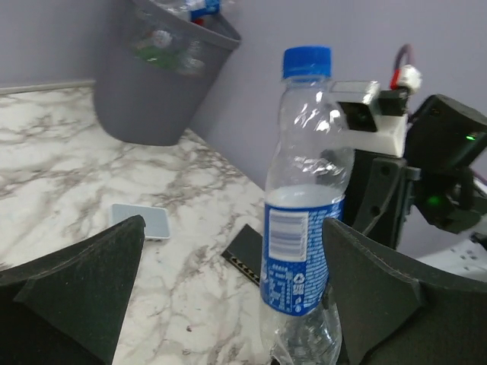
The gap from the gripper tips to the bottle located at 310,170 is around 6.4 centimeters.
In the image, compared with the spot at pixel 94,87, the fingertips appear lower.
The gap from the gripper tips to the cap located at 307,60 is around 10.8 centimeters.
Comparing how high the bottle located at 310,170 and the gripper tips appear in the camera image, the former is higher.
